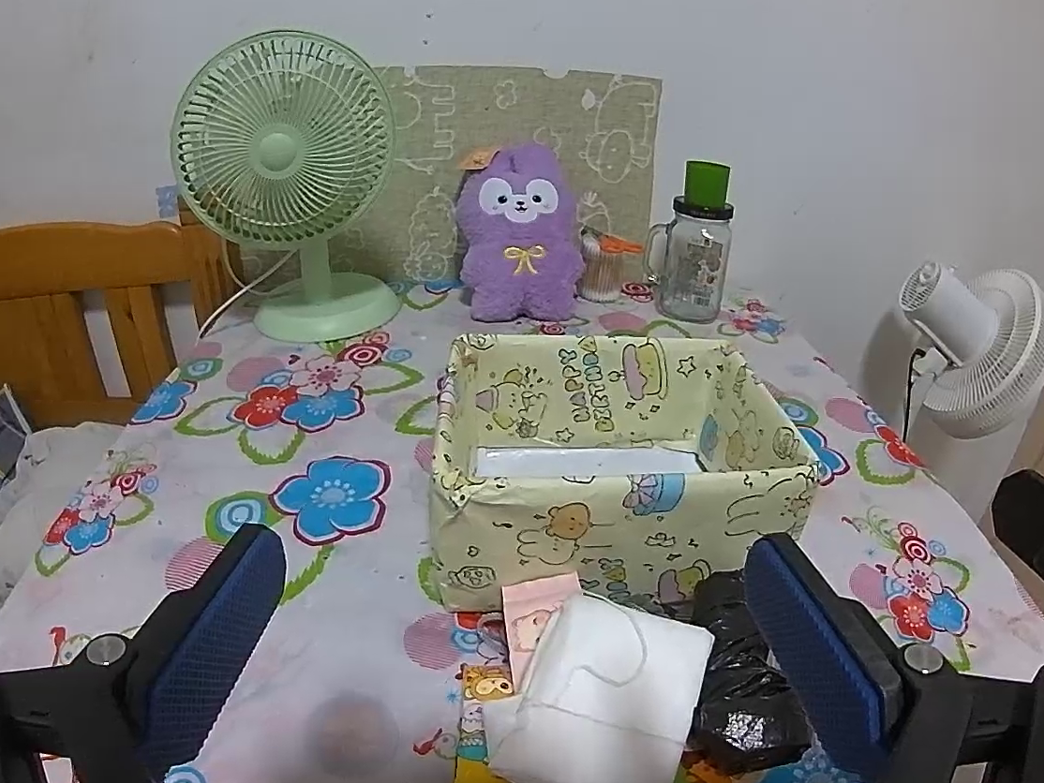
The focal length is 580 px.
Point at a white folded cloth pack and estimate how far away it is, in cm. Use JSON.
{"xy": [602, 716], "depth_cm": 18.7}
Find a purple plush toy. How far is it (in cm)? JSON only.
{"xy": [522, 238], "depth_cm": 62.5}
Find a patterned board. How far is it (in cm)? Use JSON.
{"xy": [536, 135], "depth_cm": 68.7}
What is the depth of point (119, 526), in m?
0.33
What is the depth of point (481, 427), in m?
0.40
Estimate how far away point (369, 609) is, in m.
0.29
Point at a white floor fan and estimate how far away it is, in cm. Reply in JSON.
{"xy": [976, 350], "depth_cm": 65.2}
